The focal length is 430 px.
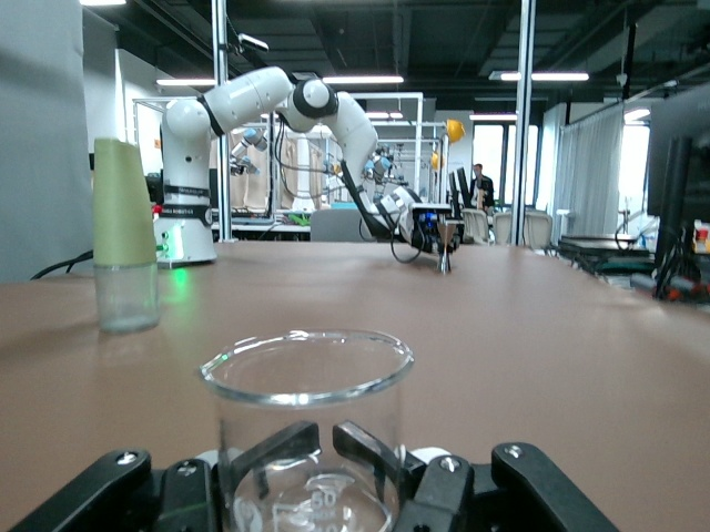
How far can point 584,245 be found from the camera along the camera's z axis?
132.9cm

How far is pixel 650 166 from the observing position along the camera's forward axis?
119.1 cm

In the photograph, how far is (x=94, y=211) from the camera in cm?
51.4

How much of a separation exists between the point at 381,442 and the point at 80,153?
209.9 centimetres

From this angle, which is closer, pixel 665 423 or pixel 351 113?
pixel 665 423

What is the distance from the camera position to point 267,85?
113.2cm

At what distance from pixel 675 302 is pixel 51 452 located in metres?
0.896

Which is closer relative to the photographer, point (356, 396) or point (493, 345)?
point (356, 396)

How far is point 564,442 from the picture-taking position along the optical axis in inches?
11.81

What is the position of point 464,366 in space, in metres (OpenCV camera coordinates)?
(0.110, 0.102, 0.443)

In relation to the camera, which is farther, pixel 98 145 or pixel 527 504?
pixel 98 145

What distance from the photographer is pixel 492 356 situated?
0.474 metres

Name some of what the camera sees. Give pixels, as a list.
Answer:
- clear glass beaker (307, 426)

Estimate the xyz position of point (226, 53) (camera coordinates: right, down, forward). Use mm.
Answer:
(-510, -837, 1665)

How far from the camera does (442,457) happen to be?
0.378 ft

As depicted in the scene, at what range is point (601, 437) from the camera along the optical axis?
0.309m

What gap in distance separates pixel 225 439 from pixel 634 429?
13.13 inches

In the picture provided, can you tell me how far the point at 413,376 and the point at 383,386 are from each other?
0.323 meters
